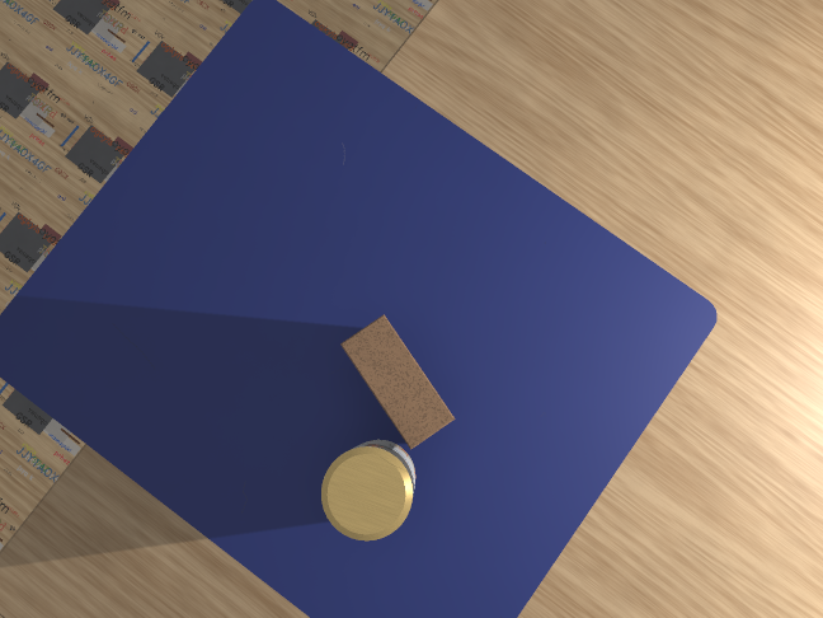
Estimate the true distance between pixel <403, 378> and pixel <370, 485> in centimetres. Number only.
6.9
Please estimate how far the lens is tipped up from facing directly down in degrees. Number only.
7
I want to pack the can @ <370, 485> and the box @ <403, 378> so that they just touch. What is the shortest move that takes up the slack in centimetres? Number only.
0.8
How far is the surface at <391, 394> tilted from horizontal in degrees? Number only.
0
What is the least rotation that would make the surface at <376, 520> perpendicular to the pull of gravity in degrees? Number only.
0
